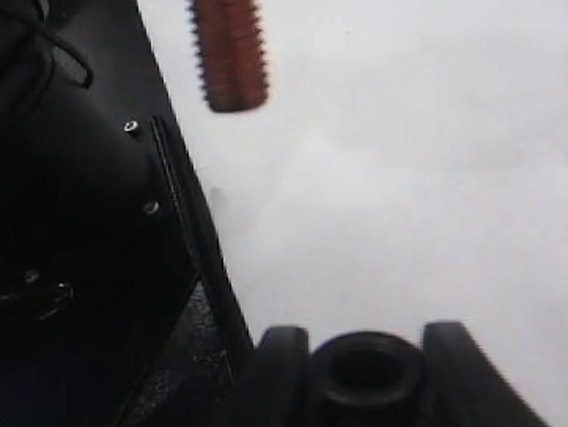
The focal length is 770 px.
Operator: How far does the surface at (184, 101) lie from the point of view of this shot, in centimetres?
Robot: Approx. 47.3 centimetres
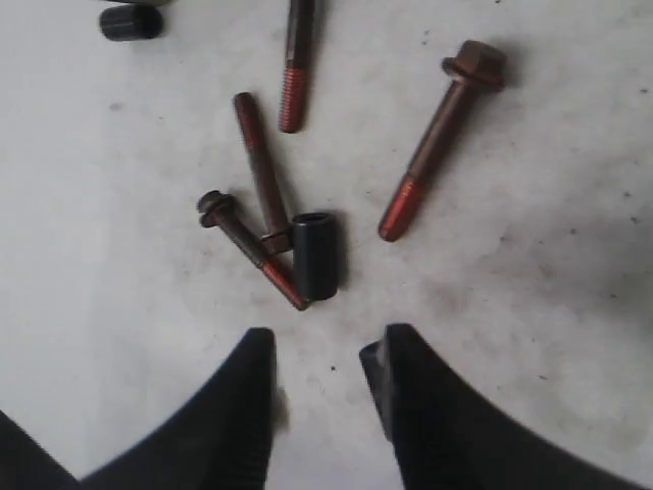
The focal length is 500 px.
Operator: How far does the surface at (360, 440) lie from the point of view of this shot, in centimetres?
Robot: Approx. 23.3 centimetres
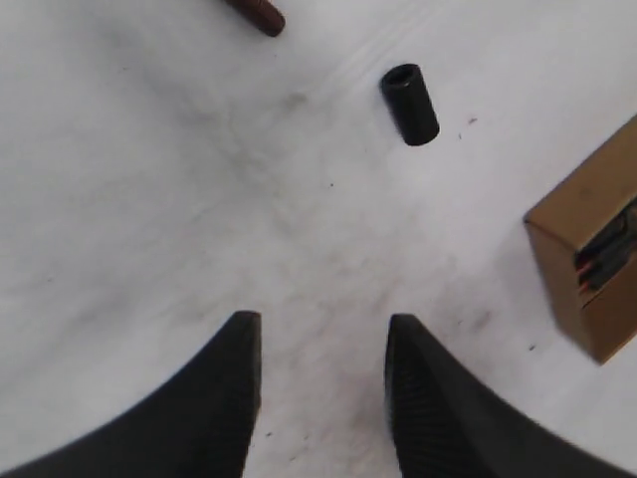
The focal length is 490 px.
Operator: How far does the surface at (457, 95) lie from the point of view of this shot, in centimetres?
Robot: Approx. 24.7 centimetres
